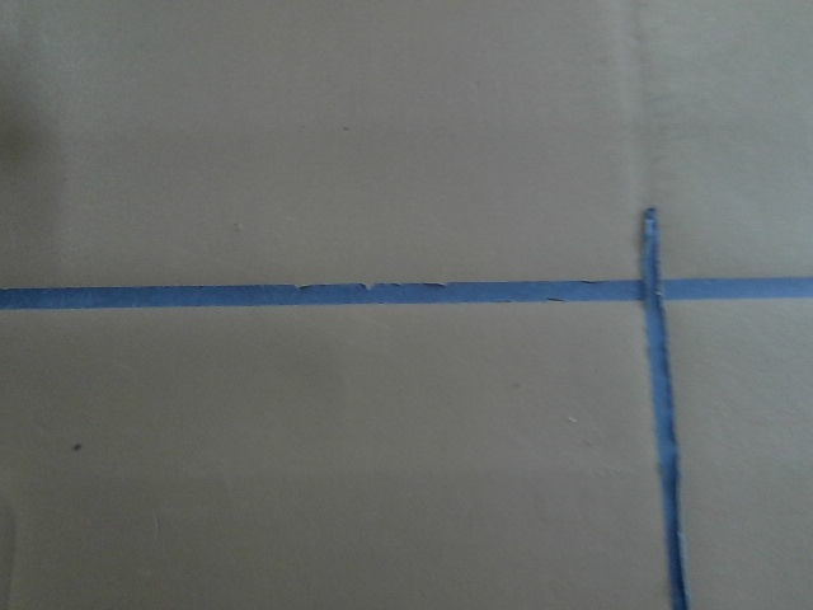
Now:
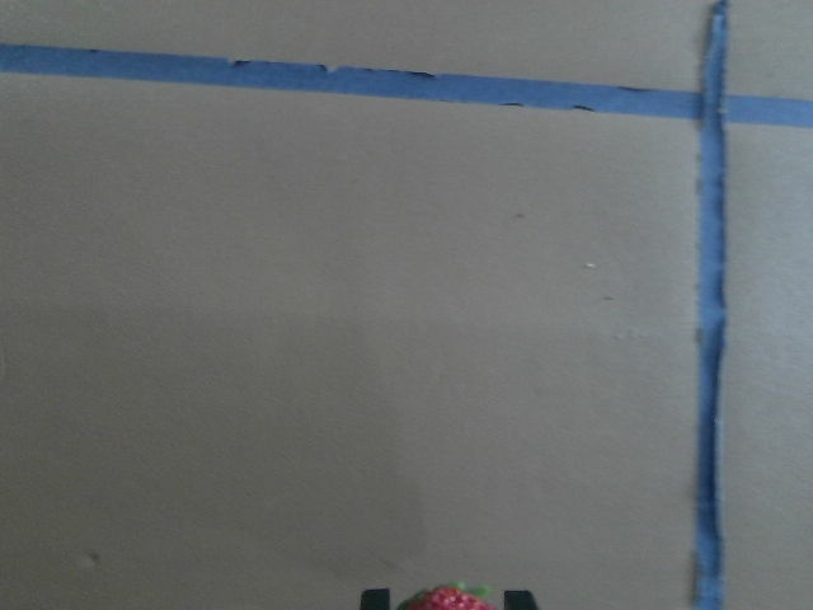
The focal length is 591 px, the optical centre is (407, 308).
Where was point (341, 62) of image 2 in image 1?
[376, 281]
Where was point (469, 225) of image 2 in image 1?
[478, 395]
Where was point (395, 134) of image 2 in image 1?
[419, 330]
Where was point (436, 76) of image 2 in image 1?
[445, 286]
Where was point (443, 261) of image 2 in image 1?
[461, 423]
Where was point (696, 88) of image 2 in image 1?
[638, 276]
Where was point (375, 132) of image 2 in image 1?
[404, 331]
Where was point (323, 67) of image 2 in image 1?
[363, 286]
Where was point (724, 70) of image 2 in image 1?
[659, 262]
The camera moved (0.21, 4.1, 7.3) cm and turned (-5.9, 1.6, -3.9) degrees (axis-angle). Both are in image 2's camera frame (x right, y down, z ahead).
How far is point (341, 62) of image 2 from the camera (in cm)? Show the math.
In image 1: (376, 281)
Lens distortion: small
Corrected for the turn = (376, 281) rotated by (5.9, -1.6, 3.9) degrees = (363, 217)
Disparity in y = 217 - 62 = 155 px
Pixels from centre = 217 - 308 = -91 px
Depth = (focal length * move down - pixels from centre * move ahead) / disparity = (591 * 4.1 - (-91) * 7.3) / 155 = (2423.1 - (-664.3)) / 155 = 3087.4 / 155 = 19.9 cm
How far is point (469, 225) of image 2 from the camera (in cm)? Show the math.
In image 1: (478, 395)
Lens distortion: small
Corrected for the turn = (478, 395) rotated by (5.9, -1.6, 3.9) degrees = (457, 337)
Disparity in y = 337 - 225 = 112 px
Pixels from centre = 337 - 308 = 29 px
Depth = (focal length * move down - pixels from centre * move ahead) / disparity = (591 * 4.1 - 29 * 7.3) / 112 = (2423.1 - 211.7) / 112 = 2211.4 / 112 = 19.7 cm
